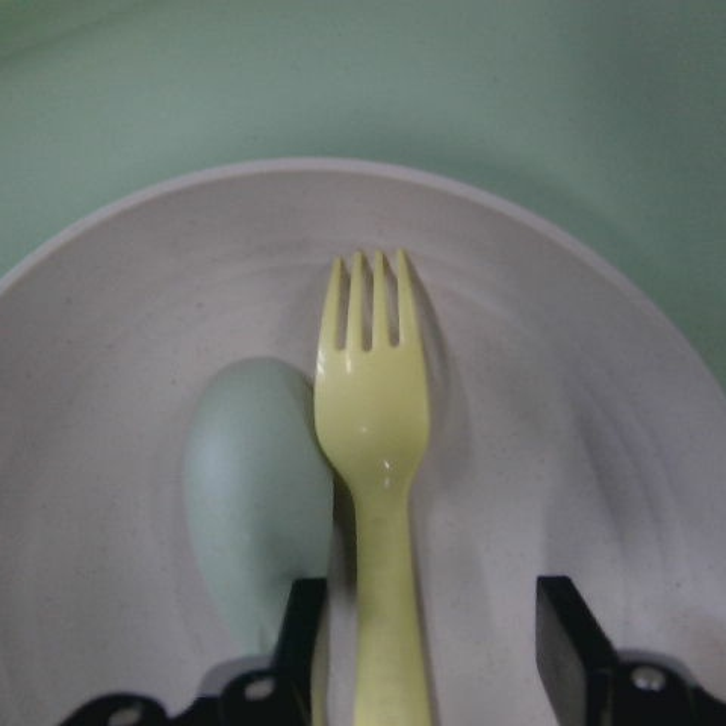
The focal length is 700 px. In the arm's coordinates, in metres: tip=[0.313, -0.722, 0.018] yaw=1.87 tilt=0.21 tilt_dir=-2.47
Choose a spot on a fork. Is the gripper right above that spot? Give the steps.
Fork: at (369, 381)
Where the gripper would land: (431, 604)
Offset right in the picture ≈ -0.012 m
Offset up in the picture ≈ 0.054 m
Picture right, in the arm's axes = (cos(yaw), sin(yaw)) = (cos(1.87), sin(1.87)) = (-0.295, 0.956)
Picture up, in the arm's axes = (-sin(yaw), cos(yaw)) = (-0.956, -0.295)
Move = offset right * picture right + offset up * picture up = -0.012 * (-0.295, 0.956) + 0.054 * (-0.956, -0.295) = (-0.048, -0.027) m
Target = tip + move = (0.313, -0.722) + (-0.048, -0.027) = (0.265, -0.749) m
Distance to move = sqrt((-0.048)^2 + (-0.027)^2) = 0.055 m
Lined up (within 0.02 m)? 0.055 >= 0.02, so no
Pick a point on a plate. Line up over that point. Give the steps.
Plate: at (592, 457)
Where the gripper would land: (431, 604)
Offset right in the picture ≈ 0.040 m
Offset up in the picture ≈ 0.036 m
Picture right, in the arm's axes = (cos(yaw), sin(yaw)) = (cos(1.87), sin(1.87)) = (-0.295, 0.956)
Picture up, in the arm's axes = (-sin(yaw), cos(yaw)) = (-0.956, -0.295)
Move = offset right * picture right + offset up * picture up = 0.040 * (-0.295, 0.956) + 0.036 * (-0.956, -0.295) = (-0.046, 0.028) m
Target = tip + move = (0.313, -0.722) + (-0.046, 0.028) = (0.267, -0.694) m
Distance to move = sqrt((-0.046)^2 + 0.028^2) = 0.054 m
Lined up already (within 0.02 m)? 0.054 >= 0.02, so no
